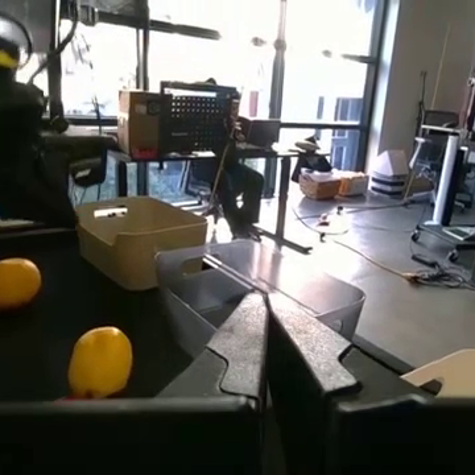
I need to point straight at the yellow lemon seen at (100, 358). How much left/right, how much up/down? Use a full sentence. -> The horizontal and vertical correction to target the yellow lemon seen at (100, 358) is 117 mm left and 159 mm down.
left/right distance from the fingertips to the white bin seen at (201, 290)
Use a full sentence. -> Centering the tool tip on the white bin seen at (201, 290) calls for a sideways translation of 46 mm left.
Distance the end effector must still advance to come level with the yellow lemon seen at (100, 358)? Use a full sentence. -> The along-axis distance from the fingertips to the yellow lemon seen at (100, 358) works out to 198 mm.
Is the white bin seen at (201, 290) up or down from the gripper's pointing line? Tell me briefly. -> Move the gripper down.
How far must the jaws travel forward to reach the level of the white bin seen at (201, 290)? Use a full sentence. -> The axial distance from the jaws to the white bin seen at (201, 290) is 362 mm.
